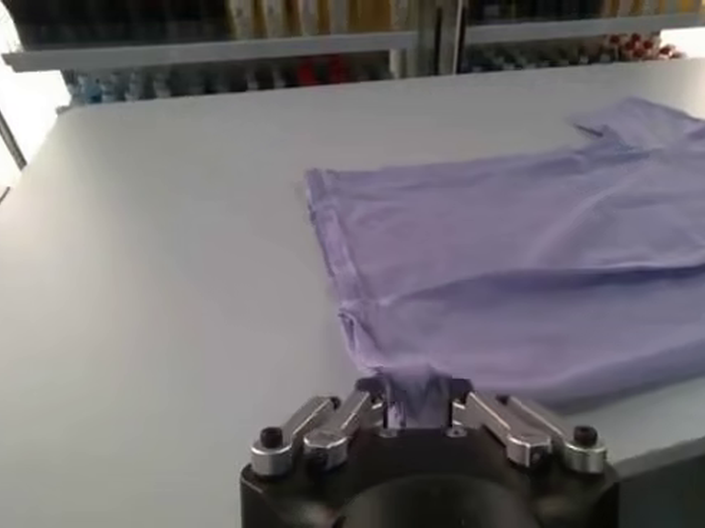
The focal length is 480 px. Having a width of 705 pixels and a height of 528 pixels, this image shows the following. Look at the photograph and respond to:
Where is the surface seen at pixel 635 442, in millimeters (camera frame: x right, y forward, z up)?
(165, 262, -104)

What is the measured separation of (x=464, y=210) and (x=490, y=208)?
25mm

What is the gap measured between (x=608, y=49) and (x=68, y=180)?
5.063 feet

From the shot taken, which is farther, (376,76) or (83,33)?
(376,76)

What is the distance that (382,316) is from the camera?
32.5 centimetres

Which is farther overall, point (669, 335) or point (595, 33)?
point (595, 33)

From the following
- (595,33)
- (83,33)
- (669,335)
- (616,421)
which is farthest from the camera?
(595,33)

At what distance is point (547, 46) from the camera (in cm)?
142.9

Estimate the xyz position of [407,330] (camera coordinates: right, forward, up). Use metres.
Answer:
(0.037, 0.311, -0.044)

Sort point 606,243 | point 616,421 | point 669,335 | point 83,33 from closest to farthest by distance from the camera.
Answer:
point 616,421
point 669,335
point 606,243
point 83,33

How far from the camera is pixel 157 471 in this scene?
0.858 ft

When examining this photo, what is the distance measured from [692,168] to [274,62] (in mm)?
1081

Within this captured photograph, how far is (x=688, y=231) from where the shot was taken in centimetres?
39.7

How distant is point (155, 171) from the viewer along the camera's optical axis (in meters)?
0.508

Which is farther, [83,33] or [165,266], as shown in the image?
[83,33]

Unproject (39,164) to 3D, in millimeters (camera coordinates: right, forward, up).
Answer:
(-330, 522, 105)

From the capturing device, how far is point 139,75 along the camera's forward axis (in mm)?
1248

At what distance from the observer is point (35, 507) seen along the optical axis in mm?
250

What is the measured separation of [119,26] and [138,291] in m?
0.933

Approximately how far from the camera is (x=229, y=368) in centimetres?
31.3

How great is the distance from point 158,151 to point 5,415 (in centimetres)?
33.0

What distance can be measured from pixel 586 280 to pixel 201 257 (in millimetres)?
307

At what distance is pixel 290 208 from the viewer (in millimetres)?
452
